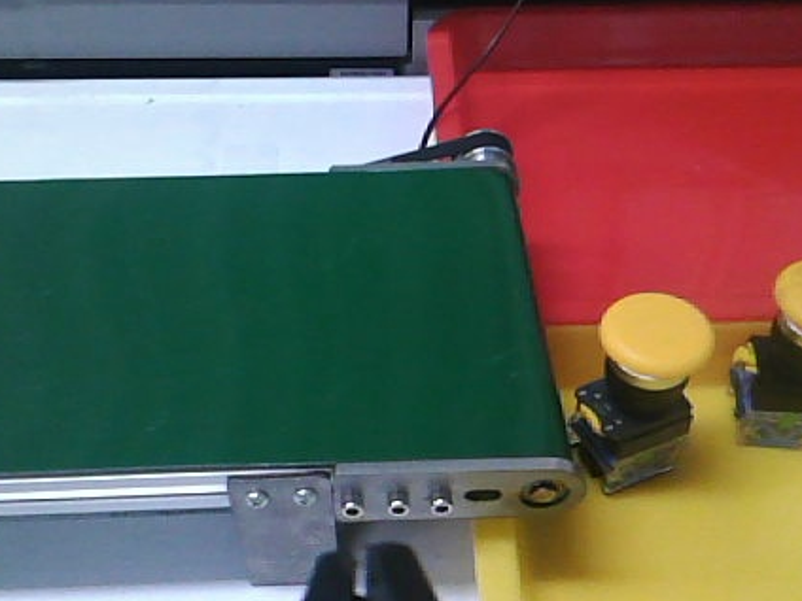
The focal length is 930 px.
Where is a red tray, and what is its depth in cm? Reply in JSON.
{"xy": [704, 144], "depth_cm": 51.1}
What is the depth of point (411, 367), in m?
0.319
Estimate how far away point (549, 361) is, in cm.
32.5
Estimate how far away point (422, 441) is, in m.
0.298
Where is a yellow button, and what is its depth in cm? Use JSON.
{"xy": [655, 333], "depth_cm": 31.7}
